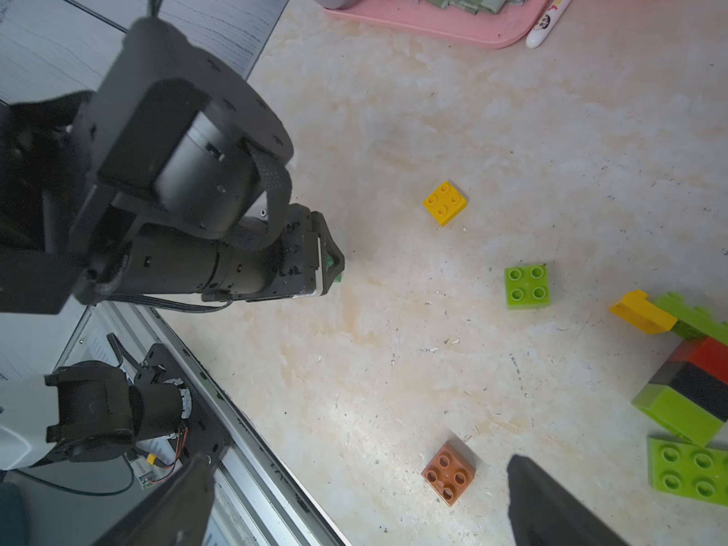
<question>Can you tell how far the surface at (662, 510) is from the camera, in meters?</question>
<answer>0.206 m.</answer>
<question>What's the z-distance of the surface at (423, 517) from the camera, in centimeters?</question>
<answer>26.4 cm.</answer>
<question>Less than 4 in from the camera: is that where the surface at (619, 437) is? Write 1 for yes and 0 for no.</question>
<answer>0</answer>
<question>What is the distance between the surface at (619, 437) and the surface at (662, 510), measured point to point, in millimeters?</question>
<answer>46 mm.</answer>
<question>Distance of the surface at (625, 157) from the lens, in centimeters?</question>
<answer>26.6 cm.</answer>
